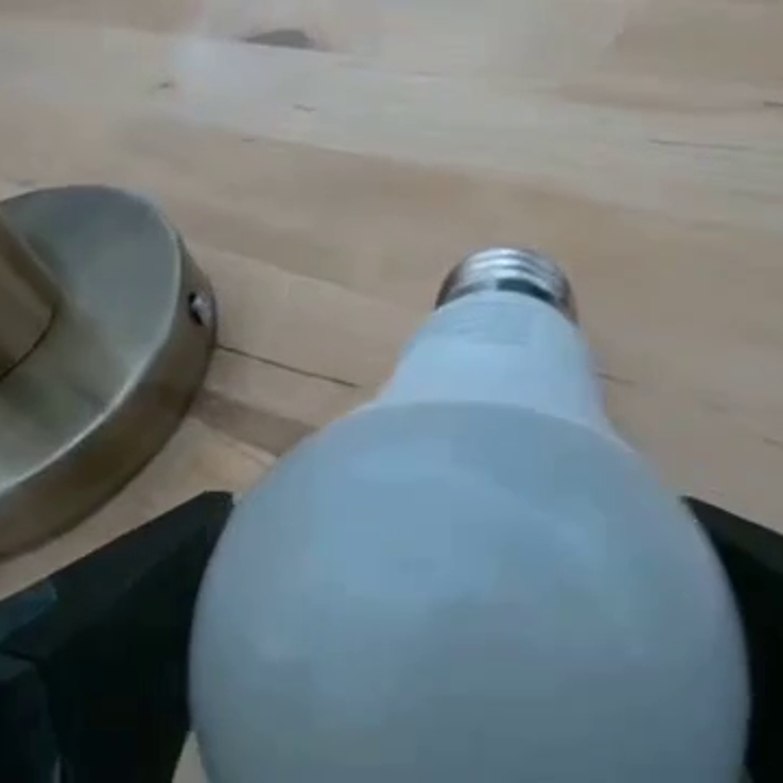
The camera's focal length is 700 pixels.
How far from the camera would you say the small white pear-shaped frosted lightbulb seen at <464, 629> is in millimetres?
59
